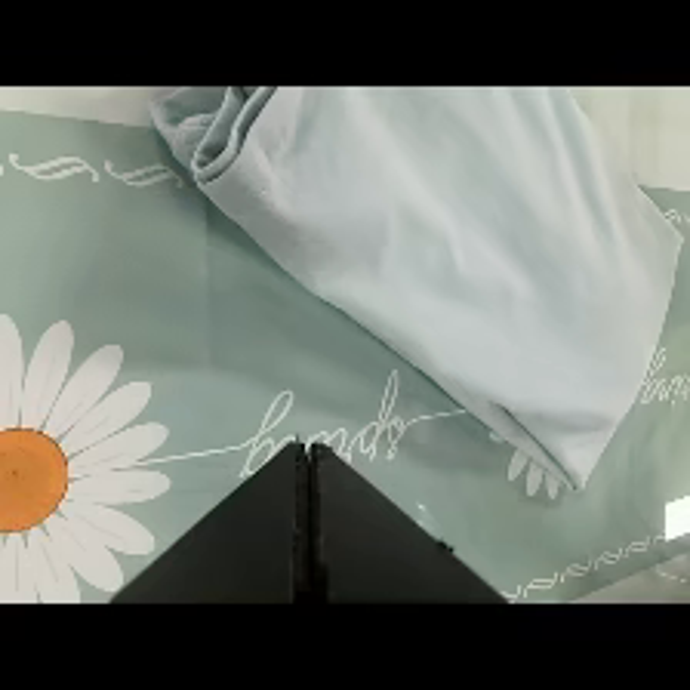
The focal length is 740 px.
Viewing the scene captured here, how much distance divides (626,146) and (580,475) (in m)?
0.215

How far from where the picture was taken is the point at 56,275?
275 mm

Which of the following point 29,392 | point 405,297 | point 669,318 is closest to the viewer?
point 29,392

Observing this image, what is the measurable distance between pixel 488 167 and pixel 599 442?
194 millimetres

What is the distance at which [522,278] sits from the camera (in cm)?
41.6

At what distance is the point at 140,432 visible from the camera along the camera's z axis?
29.5 cm

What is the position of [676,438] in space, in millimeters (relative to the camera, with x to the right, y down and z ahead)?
(252, 58, 526)

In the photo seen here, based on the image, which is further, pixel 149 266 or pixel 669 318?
pixel 669 318

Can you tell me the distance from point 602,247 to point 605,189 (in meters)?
0.035

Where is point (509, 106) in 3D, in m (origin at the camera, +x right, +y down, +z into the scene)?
(0.103, -0.138, 0.405)

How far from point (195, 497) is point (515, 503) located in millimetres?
204

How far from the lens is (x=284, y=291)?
33.4 cm

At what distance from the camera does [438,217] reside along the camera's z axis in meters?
0.382

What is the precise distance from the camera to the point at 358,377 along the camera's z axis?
35.9 cm

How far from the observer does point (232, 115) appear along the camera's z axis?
316mm

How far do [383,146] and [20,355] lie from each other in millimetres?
198

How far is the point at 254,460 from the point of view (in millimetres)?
326

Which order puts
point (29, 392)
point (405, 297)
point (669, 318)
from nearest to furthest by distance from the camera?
point (29, 392) < point (405, 297) < point (669, 318)

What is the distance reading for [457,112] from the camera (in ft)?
1.272

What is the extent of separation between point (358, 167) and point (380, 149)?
1.7 cm

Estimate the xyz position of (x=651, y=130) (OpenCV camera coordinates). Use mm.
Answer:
(221, -152, 496)

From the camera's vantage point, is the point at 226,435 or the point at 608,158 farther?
the point at 608,158

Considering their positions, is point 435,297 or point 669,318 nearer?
point 435,297
